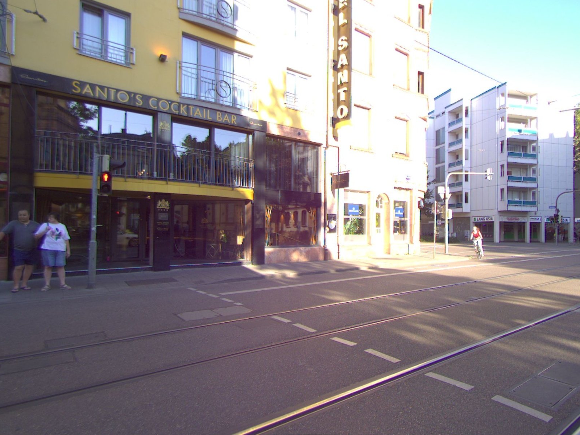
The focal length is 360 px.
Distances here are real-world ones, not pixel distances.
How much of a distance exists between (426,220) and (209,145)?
164 ft

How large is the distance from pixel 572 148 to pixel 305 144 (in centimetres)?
5309

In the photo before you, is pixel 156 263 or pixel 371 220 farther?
pixel 371 220

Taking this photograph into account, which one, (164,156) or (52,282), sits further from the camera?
(164,156)

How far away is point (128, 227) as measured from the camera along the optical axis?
18097 mm

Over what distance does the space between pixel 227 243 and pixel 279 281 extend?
777 cm

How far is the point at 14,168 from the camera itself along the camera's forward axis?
9.65 m

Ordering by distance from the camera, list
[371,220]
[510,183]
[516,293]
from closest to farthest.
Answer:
[516,293] < [371,220] < [510,183]

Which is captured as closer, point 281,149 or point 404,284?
point 404,284

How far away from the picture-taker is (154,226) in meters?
11.5

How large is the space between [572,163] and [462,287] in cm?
5381

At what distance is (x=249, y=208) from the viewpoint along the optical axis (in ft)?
45.0

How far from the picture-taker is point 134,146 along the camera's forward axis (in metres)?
11.8

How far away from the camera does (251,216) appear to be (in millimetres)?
13353

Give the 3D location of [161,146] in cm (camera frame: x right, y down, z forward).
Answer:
(-390, -209, 1125)

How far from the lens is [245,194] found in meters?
13.3

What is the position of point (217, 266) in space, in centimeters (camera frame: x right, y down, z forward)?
(-243, 161, 1231)

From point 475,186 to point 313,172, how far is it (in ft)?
122

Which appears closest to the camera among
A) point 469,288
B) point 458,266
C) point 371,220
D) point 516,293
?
point 516,293

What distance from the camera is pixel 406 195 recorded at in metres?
19.5

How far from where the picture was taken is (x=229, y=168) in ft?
44.4

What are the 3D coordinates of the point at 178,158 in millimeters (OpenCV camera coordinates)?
(-3793, -1936, 12572)

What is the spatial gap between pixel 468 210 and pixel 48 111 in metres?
46.8
